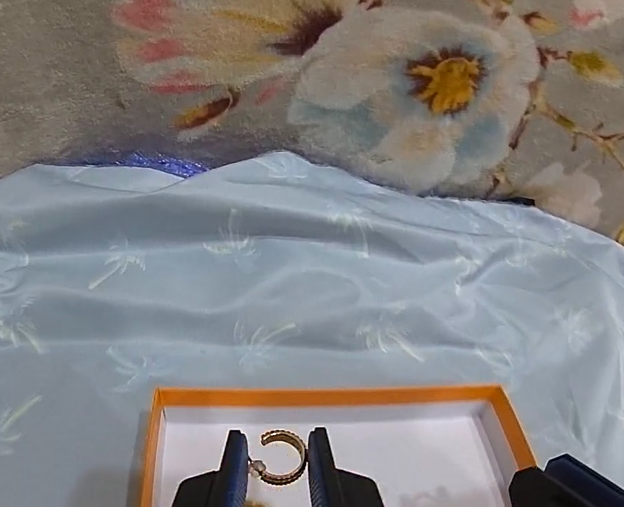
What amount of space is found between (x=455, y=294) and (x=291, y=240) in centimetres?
12.9

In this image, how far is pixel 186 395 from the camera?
0.671 ft

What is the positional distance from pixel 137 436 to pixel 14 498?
81 millimetres

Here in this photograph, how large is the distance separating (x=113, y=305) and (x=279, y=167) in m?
0.159

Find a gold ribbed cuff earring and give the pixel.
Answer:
(282, 457)

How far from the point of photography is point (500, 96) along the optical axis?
345 millimetres

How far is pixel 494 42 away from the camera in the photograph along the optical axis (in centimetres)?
30.3

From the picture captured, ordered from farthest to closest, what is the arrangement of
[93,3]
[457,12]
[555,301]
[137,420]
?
[555,301]
[457,12]
[93,3]
[137,420]

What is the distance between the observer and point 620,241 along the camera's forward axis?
45.5cm

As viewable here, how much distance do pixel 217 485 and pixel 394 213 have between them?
272 millimetres

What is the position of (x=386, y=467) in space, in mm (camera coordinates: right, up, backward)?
(44, -117, -214)

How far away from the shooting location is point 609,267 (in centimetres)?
41.8

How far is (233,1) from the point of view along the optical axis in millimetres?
265

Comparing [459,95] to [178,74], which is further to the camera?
[459,95]

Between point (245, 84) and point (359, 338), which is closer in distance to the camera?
point (359, 338)

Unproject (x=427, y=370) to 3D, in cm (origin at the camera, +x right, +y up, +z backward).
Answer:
(8.1, -7.9, -28.4)

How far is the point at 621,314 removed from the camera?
1.162ft

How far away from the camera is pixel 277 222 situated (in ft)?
0.976
